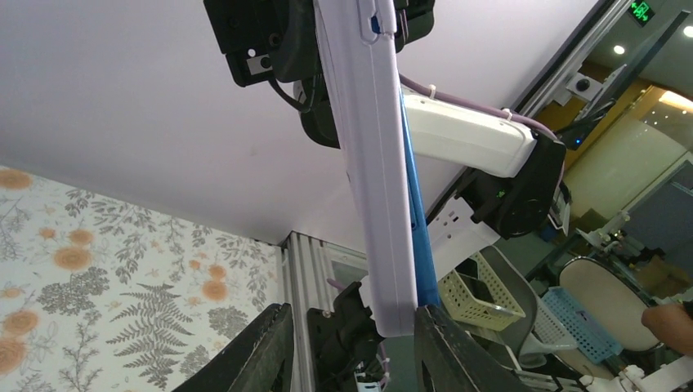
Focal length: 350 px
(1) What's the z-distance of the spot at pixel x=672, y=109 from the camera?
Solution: Approximately 3.29 m.
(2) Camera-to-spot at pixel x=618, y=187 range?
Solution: Approximately 3.45 m.
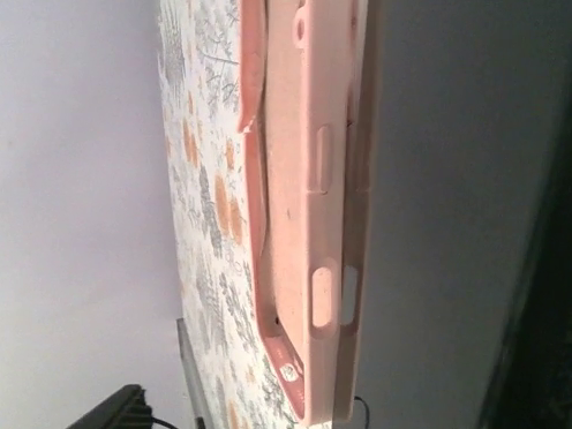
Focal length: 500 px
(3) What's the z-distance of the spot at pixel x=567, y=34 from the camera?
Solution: Approximately 0.07 m.
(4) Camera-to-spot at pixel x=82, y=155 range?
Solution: Approximately 0.68 m.
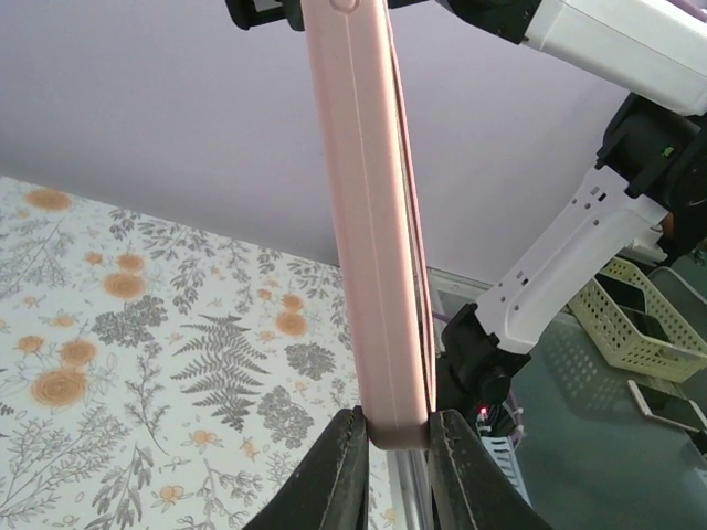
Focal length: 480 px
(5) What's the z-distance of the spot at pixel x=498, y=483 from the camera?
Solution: Approximately 0.06 m.
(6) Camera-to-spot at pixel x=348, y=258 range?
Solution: Approximately 0.09 m.
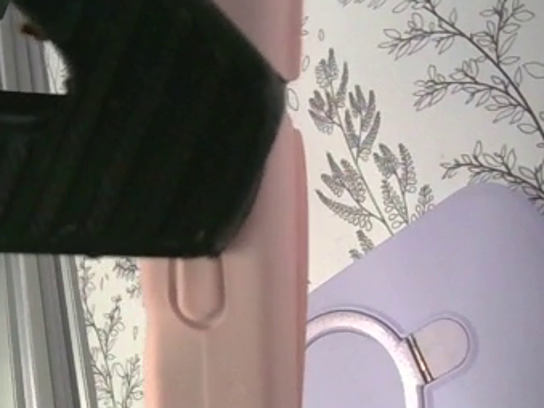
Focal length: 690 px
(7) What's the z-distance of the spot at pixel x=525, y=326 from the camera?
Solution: Approximately 0.18 m.
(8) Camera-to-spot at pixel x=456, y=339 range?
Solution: Approximately 0.19 m.
